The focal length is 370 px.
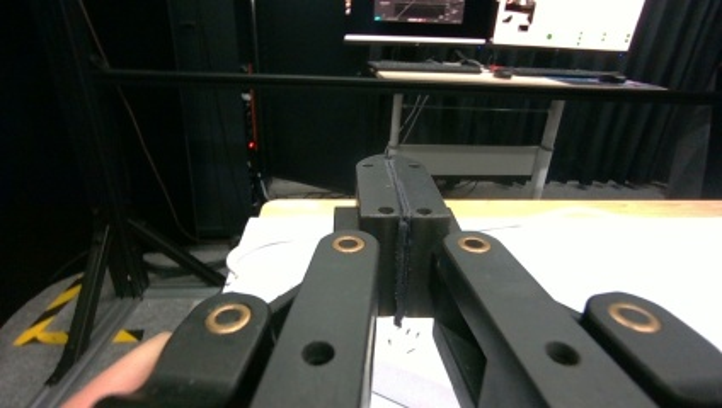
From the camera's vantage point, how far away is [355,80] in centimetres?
102.2

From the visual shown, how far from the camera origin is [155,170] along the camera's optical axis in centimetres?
126.1

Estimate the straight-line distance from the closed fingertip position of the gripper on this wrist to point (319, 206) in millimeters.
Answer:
412

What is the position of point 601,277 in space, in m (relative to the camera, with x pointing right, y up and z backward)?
(0.232, -0.071, -0.354)

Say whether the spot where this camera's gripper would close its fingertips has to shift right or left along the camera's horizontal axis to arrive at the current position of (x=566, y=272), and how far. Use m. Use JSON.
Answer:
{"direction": "right", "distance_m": 0.190}

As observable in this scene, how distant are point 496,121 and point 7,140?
2286 mm

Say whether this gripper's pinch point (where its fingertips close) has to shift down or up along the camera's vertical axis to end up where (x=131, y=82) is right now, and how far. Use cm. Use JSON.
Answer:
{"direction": "up", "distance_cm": 34.4}

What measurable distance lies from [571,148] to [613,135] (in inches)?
9.58

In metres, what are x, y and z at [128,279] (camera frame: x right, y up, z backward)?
(-0.785, -0.254, -1.238)

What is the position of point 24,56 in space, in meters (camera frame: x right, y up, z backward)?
(-0.931, 0.409, -1.017)

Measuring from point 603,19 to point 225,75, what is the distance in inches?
60.50

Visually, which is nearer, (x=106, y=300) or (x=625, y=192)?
(x=106, y=300)

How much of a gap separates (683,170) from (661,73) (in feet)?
3.871

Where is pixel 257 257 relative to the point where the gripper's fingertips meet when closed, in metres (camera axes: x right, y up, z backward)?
(-0.110, -0.050, -0.248)

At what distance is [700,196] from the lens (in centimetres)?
136.3

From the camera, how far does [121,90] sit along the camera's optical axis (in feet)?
3.641

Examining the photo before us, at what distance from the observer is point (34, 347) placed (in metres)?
1.072

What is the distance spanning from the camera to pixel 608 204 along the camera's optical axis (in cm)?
56.1

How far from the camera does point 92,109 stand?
102.4 cm

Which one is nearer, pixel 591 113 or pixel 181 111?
pixel 181 111

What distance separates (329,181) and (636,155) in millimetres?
1970

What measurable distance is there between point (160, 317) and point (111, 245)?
0.280m

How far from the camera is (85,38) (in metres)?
1.004

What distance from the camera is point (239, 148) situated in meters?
1.440

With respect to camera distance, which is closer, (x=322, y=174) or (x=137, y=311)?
(x=137, y=311)

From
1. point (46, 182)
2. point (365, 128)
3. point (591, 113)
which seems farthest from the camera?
point (591, 113)

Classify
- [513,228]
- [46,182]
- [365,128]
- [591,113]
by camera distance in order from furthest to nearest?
1. [591,113]
2. [365,128]
3. [46,182]
4. [513,228]
